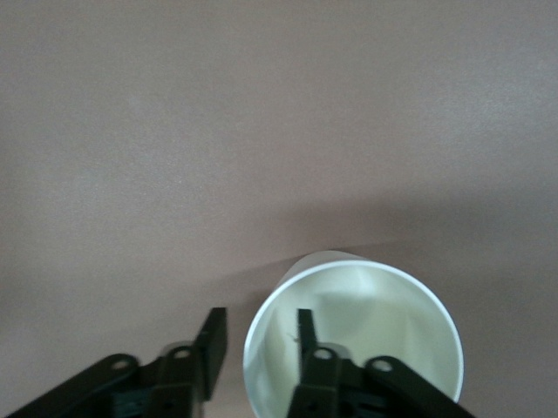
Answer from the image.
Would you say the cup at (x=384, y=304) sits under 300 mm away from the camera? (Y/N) Y
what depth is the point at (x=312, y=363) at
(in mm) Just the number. 113
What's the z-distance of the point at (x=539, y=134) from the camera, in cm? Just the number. 19.2
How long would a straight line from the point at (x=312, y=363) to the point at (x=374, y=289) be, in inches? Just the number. 3.6
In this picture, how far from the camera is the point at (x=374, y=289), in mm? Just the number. 193
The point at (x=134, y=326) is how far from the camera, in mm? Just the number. 205
